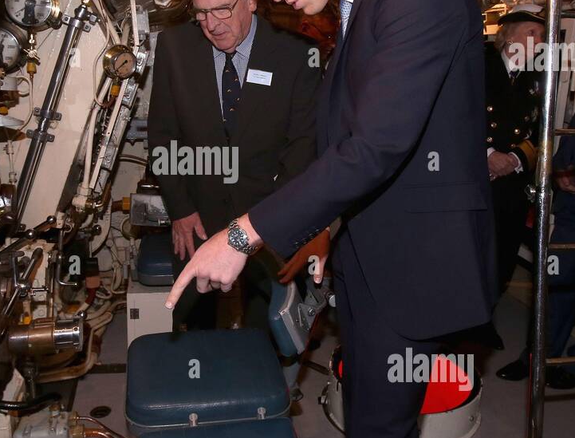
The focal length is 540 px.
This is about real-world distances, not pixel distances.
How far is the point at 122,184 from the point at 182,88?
2312mm

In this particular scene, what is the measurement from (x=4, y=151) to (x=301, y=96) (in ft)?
5.73

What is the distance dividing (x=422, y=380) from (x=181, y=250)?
6.38 feet

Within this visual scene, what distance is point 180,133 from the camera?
3.23 m

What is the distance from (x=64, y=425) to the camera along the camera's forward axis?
6.95ft

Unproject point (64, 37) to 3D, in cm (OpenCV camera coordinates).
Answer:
(-127, -104, 288)

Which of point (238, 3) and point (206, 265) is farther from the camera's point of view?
point (238, 3)

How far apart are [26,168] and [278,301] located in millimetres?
1727

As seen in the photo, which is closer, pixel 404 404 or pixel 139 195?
pixel 404 404

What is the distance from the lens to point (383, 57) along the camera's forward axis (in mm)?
1477

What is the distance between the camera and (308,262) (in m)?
2.65

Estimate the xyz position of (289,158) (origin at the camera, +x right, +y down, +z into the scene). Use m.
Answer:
(0.00, -0.35, 3.10)

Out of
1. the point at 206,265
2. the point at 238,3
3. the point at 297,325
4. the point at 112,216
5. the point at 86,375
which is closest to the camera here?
the point at 206,265

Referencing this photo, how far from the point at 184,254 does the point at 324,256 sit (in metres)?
1.18

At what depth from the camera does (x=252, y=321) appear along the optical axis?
345 centimetres

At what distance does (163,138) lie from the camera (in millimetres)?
3212

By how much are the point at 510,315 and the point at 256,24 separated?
344 centimetres

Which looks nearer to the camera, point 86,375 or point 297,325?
point 297,325

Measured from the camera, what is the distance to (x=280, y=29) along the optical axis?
3073 mm

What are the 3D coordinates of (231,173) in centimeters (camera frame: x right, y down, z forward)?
(-33, -26, 308)

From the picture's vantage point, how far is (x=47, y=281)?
9.01ft

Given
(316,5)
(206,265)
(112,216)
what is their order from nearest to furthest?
(206,265), (316,5), (112,216)

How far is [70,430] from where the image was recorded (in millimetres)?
2174
